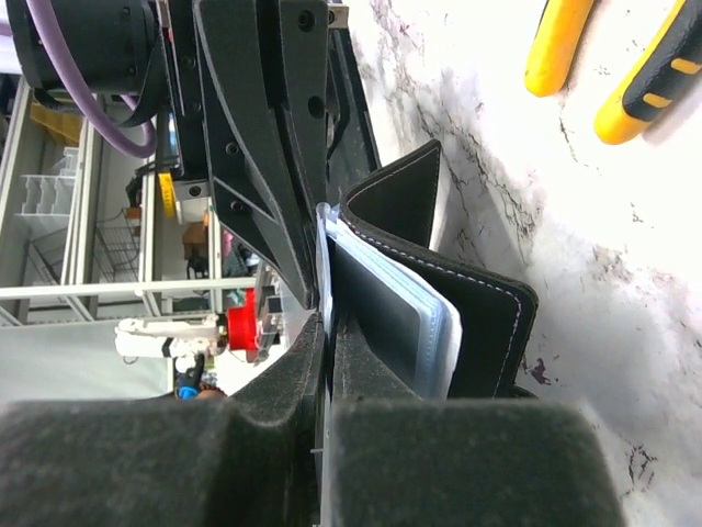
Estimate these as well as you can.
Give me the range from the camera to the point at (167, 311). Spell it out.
Two hundred forty-four centimetres.

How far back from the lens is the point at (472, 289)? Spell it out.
Twelve centimetres.

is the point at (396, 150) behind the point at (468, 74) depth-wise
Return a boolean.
True

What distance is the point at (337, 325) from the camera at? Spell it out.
Thirteen centimetres.

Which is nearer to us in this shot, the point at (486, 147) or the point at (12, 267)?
The point at (486, 147).

